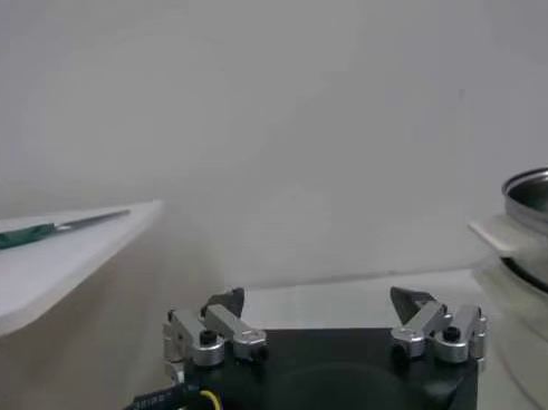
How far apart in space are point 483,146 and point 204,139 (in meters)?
0.49

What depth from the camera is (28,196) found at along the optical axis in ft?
2.31

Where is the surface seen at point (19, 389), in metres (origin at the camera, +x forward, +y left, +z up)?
(0.835, 0.558, -0.406)

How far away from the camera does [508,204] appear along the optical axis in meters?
0.36

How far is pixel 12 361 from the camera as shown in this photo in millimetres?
817

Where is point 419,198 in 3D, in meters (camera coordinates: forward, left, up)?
(0.653, -0.265, 0.011)

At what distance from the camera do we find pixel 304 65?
1.987 ft

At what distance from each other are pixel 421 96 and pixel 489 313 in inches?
14.40

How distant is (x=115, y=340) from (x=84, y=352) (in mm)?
79

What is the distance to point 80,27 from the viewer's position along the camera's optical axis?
615mm

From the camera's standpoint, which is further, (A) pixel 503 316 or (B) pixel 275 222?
(B) pixel 275 222

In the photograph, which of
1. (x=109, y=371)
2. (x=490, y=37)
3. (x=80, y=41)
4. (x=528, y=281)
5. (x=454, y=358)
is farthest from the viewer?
(x=109, y=371)

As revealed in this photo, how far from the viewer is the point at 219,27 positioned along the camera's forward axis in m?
0.60

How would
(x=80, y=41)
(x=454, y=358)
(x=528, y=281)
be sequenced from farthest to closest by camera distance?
(x=80, y=41), (x=528, y=281), (x=454, y=358)

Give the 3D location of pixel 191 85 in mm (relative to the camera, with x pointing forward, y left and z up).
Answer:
(628, 138, 201)

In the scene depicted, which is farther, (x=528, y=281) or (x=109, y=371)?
(x=109, y=371)

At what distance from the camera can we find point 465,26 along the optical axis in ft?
1.88

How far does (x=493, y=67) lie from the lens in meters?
0.58

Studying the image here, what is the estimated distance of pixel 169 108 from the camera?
642 mm

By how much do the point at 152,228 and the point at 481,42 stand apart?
662 millimetres

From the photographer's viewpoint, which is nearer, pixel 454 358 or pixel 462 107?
pixel 454 358

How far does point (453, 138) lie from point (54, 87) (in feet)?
2.27

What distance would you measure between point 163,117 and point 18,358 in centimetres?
61.9
